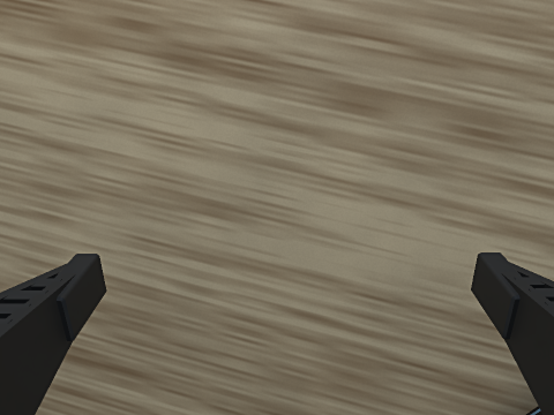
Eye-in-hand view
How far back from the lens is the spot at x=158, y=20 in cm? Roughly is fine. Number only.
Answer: 21
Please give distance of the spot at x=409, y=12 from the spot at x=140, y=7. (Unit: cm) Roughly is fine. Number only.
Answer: 13
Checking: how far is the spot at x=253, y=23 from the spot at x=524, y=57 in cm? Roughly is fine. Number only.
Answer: 12
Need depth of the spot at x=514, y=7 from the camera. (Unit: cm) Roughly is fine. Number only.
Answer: 19
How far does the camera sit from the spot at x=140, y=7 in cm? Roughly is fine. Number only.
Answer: 22
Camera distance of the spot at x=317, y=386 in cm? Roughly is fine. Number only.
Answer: 22
